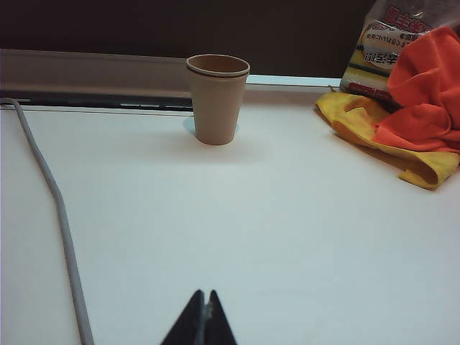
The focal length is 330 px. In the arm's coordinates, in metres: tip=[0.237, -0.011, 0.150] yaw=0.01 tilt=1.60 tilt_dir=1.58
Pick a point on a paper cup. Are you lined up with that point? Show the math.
Paper cup: at (216, 100)
Where the gripper would land if lowered vertically: below the image
Error right in the image ≈ -0.018 m
Error up in the image ≈ 0.316 m
Image right, in the arm's axes = (cos(yaw), sin(yaw)) = (cos(0.01), sin(0.01)) = (1.000, 0.010)
Image up, in the arm's axes = (-sin(yaw), cos(yaw)) = (-0.010, 1.000)
Move = error right * image right + error up * image up = -0.018 * (1.000, 0.010) + 0.316 * (-0.010, 1.000) = (-0.021, 0.316) m
Goal = tip + move = (0.237, -0.011) + (-0.021, 0.316) = (0.216, 0.305) m
Distance to move = sqrt((-0.021)^2 + 0.316^2) = 0.317 m
Lined up (within 0.02 m)? 0.317 >= 0.02, so no
